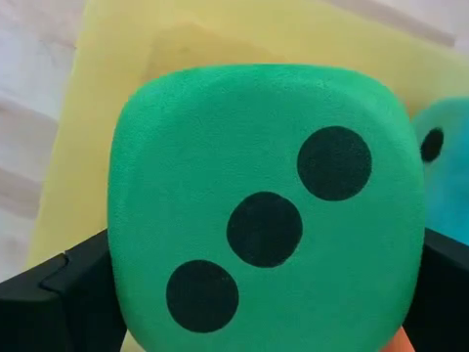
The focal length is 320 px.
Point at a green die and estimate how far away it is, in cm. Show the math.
Position in the image: (261, 211)
Edges: (108, 208), (422, 208)
Apparent size = 422 - 108 = 314 px
Physical size ≈ 7.2 cm
Depth = focal length * physical size / apparent size = 320 * 7.2 / 314 = 7.3 cm
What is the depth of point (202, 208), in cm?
7.2
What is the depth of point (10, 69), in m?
0.193
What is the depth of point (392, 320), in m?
0.078
